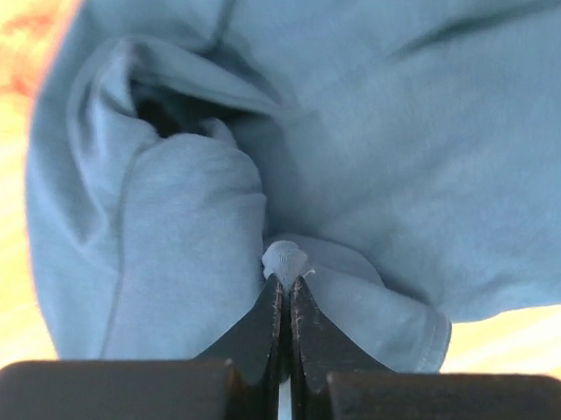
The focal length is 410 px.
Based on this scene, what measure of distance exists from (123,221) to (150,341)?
49 millimetres

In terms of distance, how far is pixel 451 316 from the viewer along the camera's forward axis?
21.0 cm

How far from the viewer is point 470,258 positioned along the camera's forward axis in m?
0.202

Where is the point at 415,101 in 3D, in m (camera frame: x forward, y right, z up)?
(0.192, 0.063, 0.050)

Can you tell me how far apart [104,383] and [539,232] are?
211mm

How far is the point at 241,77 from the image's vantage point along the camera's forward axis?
0.196 metres

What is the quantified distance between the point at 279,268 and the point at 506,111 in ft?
0.419

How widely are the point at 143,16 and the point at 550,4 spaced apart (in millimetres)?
171

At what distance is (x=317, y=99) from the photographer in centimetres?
19.7

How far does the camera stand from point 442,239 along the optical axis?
0.665ft

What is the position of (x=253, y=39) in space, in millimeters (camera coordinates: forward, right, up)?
(185, -12, 75)

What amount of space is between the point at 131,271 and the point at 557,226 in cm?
19.3

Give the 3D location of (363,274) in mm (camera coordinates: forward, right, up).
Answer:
(198, 41, -32)

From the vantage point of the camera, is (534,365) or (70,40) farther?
(534,365)

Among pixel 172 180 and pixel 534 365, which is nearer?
pixel 172 180

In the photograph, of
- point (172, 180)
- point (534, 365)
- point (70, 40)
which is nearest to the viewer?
point (172, 180)

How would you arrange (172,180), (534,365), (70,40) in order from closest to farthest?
(172,180)
(70,40)
(534,365)

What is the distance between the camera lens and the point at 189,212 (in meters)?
0.158

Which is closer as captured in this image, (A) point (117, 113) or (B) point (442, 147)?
(A) point (117, 113)

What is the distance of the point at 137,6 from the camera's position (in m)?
0.179

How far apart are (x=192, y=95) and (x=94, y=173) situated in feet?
0.178

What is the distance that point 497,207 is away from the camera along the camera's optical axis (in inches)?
7.62

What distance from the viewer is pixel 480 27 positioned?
0.176m
